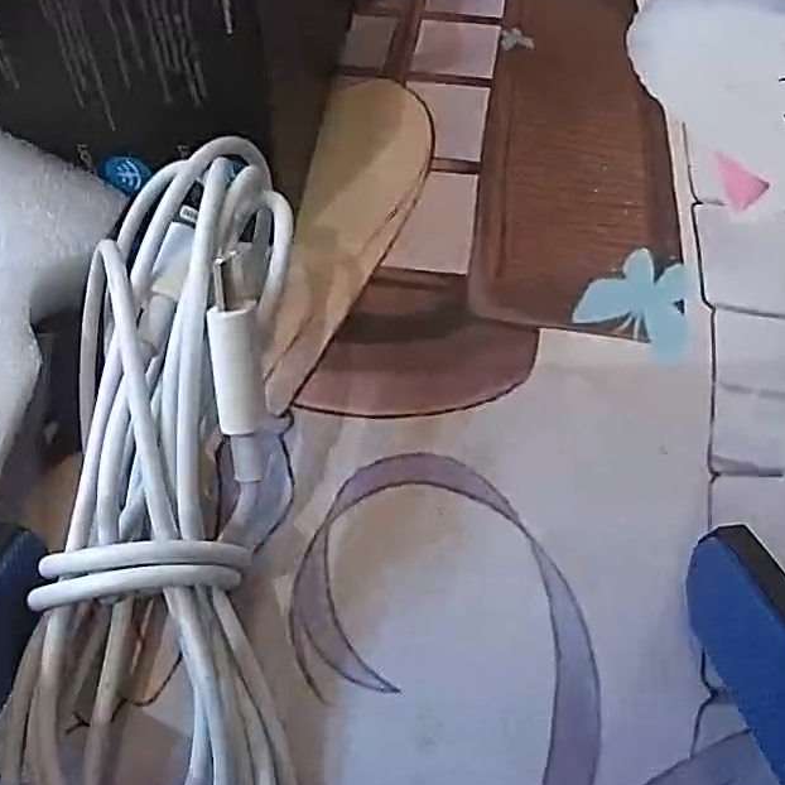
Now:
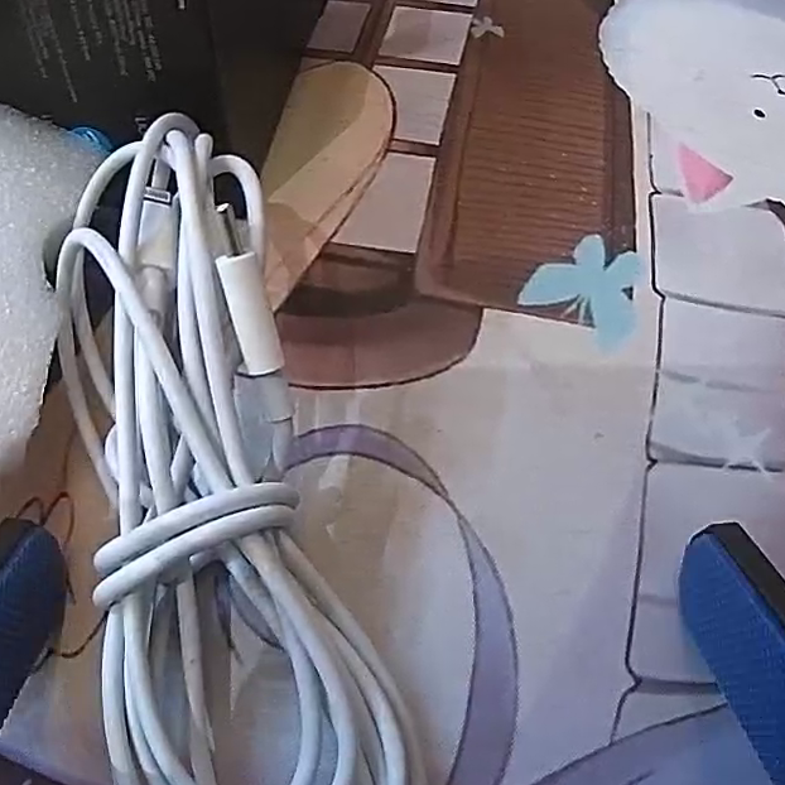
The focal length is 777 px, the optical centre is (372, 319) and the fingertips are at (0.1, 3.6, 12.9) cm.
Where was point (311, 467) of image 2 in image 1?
[378, 498]
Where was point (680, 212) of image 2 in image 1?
[722, 222]
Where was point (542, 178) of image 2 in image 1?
[584, 193]
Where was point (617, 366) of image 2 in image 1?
[674, 380]
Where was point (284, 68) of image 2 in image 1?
[319, 88]
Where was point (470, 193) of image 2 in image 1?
[515, 210]
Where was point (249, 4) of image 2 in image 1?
[291, 24]
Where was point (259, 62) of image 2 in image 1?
[298, 82]
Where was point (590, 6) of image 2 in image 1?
[614, 14]
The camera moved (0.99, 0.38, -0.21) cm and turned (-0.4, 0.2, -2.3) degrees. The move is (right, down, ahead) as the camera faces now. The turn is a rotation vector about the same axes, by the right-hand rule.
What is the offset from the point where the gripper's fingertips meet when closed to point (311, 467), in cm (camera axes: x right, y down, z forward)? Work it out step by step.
Same point in image 1: (378, 498)
Lens distortion: small
With the camera's turn undone = (378, 498) rotated by (0.4, -0.2, 2.3) degrees = (368, 492)
Disparity in x = 368 - 311 = 57 px
Pixels from centre = 368 - 372 = -4 px
Depth = (focal length * move right - pixels from centre * move ahead) / disparity = (777 * 0.99 - (-4) * (-0.21)) / 57 = (769.23 - 0.84) / 57 = 768.39 / 57 = 13.5 cm
Right of the camera = (x - centre x) * depth / focal length = (311 - 372) * 13.5 / 777 = -1.1 cm
Down from the camera = (y - centre y) * depth / focal length = (467 - 319) * 13.5 / 777 = 2.6 cm
Offset = (right, down, depth) - fingertips = (-1.1, 2.6, 13.5) - (0.1, 3.6, 12.9) = (-1.2, -1.0, 0.6) cm
Between the fingers? maybe
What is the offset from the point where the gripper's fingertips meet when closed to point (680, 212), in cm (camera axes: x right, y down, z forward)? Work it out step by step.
Same point in image 1: (722, 222)
Lens distortion: too large to triangulate
Estimated depth ~ 16.1 cm
Right of the camera ~ 6.8 cm
Down from the camera ~ -2.4 cm
Offset = (right, down, depth) - fingertips = (6.8, -2.4, 16.1) - (0.1, 3.6, 12.9) = (6.7, -6.0, 3.2) cm
Between the fingers? no
